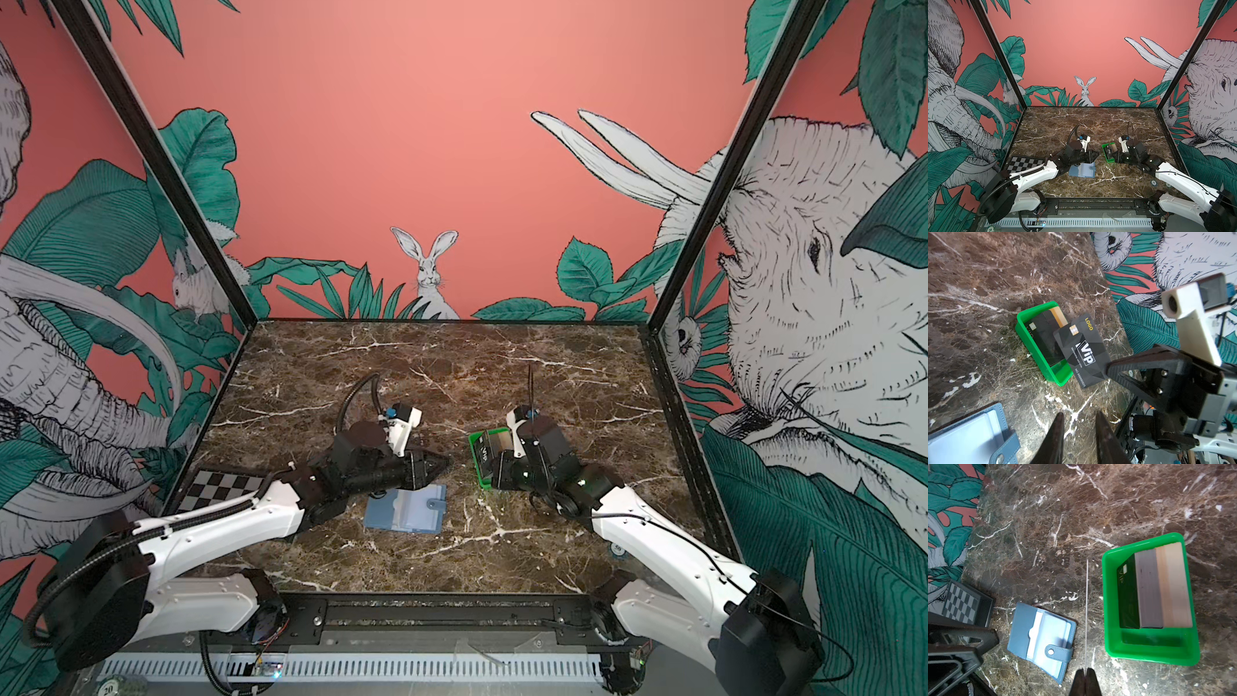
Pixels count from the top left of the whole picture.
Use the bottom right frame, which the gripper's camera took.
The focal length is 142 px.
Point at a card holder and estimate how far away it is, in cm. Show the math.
Pixel: (1041, 639)
Opposite edges: (1033, 663), (1050, 612)
Size in pixels = sqrt((1050 - 1033)^2 + (663 - 612)^2) = 54 px
Actual size ≈ 10.3 cm
Distance from the camera = focal length * actual size / size in pixels = 142 * 10.3 / 54 = 27.1 cm
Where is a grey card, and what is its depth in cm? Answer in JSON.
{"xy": [1149, 591], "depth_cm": 16.0}
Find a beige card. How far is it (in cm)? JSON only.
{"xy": [1174, 586], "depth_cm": 14.9}
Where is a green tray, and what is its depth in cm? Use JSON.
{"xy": [1109, 606], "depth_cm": 18.9}
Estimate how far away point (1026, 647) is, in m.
0.30
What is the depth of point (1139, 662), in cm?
19.4
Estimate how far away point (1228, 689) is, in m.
0.15
